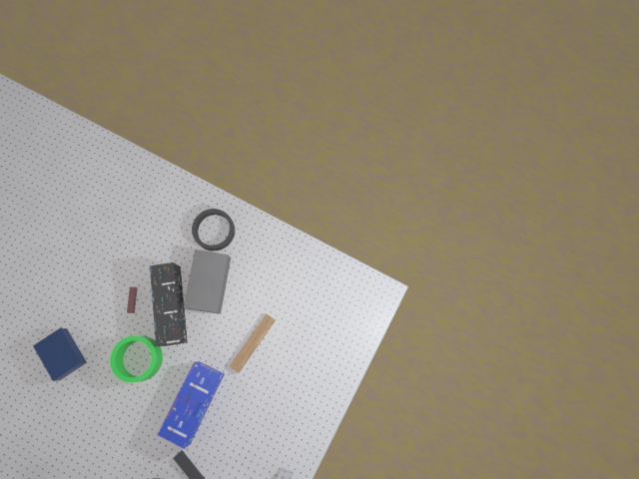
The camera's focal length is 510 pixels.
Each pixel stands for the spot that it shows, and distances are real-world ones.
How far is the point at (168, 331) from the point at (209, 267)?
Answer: about 16 cm
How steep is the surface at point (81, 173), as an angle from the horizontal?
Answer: about 0°
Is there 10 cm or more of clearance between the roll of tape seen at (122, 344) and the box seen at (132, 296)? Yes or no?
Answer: no
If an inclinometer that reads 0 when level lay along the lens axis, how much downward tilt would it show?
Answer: about 78°
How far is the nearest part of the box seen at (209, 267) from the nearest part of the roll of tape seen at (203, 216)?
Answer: about 1 cm
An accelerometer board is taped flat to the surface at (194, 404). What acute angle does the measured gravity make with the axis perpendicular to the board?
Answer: about 0°
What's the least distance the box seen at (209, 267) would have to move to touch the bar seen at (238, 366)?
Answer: about 8 cm
